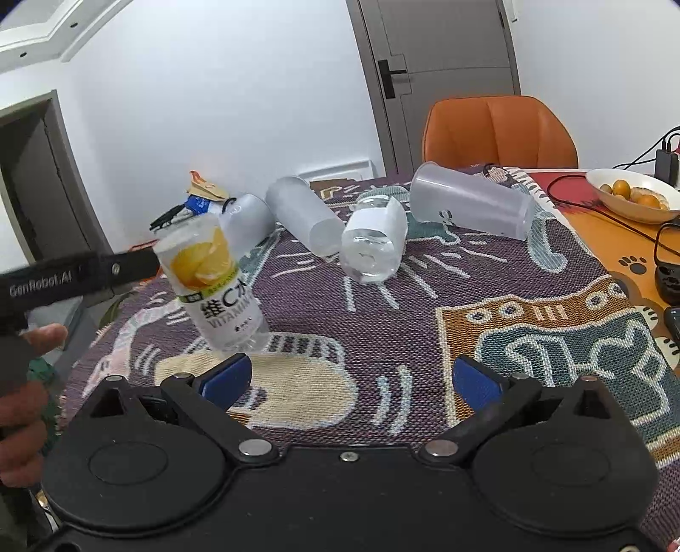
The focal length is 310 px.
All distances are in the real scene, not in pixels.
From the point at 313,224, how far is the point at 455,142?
0.593m

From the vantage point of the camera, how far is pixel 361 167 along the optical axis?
1.734 metres

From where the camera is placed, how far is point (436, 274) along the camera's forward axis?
312 mm

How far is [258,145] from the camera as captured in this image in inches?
69.04

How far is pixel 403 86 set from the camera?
1.464 meters

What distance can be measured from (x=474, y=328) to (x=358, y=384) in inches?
3.96

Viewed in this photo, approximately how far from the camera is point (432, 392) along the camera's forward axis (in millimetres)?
200

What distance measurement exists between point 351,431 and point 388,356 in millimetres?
68

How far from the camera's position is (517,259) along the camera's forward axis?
30.2 cm

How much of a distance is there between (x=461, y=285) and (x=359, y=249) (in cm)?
10.4

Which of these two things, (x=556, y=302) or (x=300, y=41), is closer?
(x=556, y=302)

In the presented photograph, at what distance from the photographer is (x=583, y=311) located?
0.695ft

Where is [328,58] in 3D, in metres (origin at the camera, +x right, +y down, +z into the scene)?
(-0.107, -1.207, 1.428)

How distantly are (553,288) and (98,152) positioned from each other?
2872 mm

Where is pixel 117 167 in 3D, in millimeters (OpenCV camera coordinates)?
(-1794, -866, 1878)

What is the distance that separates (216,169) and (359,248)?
1.915 m

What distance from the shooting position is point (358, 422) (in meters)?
0.194

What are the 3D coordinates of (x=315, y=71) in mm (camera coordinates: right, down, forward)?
(-179, -1151, 1479)

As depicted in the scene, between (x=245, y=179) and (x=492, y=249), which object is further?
(x=245, y=179)

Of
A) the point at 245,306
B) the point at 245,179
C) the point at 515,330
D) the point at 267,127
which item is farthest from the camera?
the point at 245,179

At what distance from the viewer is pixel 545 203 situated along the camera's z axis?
0.374 metres

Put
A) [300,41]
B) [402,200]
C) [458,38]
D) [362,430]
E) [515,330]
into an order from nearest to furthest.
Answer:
1. [362,430]
2. [515,330]
3. [402,200]
4. [458,38]
5. [300,41]
